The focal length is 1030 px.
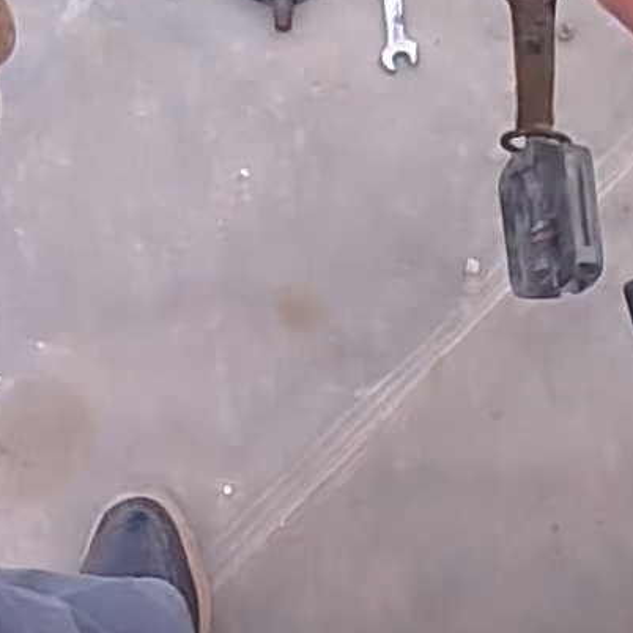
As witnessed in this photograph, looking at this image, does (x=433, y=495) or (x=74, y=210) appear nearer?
(x=433, y=495)

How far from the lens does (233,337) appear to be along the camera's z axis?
2.627 feet

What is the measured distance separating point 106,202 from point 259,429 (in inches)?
8.64

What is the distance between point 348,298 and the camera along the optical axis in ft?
2.58

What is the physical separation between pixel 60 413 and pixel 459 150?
0.37 m

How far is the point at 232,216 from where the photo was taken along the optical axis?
0.82 metres

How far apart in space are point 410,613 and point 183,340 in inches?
10.57

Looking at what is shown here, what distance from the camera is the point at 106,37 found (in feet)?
2.81

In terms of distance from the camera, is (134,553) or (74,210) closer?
(134,553)

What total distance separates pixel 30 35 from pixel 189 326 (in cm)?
27.5

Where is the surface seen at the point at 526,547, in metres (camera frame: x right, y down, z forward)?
(0.154, 0.169, 0.744)

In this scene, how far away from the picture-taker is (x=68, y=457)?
80.5cm

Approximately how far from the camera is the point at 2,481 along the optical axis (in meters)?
0.82

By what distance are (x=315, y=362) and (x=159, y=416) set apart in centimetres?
12.7

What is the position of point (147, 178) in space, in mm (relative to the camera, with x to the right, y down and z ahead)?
(-133, -109, 832)

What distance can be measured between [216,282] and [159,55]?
192 millimetres

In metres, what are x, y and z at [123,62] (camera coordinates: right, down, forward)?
(-0.155, -0.204, 0.851)

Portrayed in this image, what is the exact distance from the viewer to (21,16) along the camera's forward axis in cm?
85.9

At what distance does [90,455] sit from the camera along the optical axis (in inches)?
31.43

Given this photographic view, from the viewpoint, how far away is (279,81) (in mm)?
826

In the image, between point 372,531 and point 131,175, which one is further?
point 131,175
